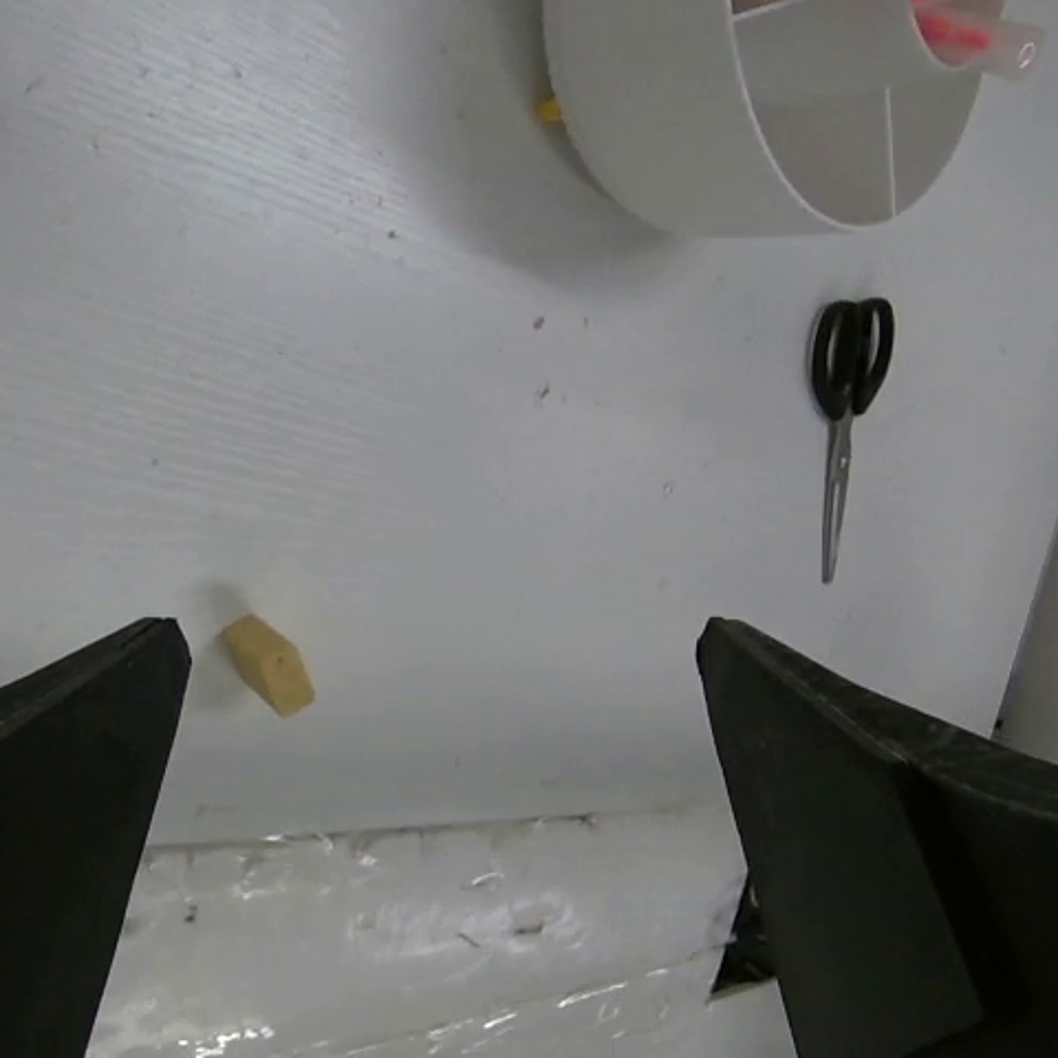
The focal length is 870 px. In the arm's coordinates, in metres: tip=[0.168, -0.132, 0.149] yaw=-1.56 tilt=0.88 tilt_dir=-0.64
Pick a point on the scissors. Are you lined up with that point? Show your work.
Scissors: pixel (854, 340)
Spot straight below the gripper: (179, 510)
Error right in the image ≈ 0.347 m
Error up in the image ≈ 0.049 m
Image right, in the arm's axes = (cos(yaw), sin(yaw)) = (cos(-1.56), sin(-1.56)) = (0.011, -1.000)
Image up, in the arm's axes = (-sin(yaw), cos(yaw)) = (1.000, 0.011)
Move = error right · image right + error up · image up = 0.347 · (0.011, -1.000) + 0.049 · (1.000, 0.011) = (0.053, -0.346) m
New position = tip + move = (0.168, -0.132) + (0.053, -0.346) = (0.221, -0.478) m
Distance to move = √(0.053² + (-0.346)²) = 0.350 m
Lined up (within 0.02 m)? 0.350 ≥ 0.02, so no
